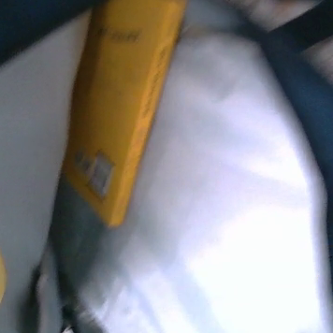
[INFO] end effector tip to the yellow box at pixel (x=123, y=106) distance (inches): 9.4
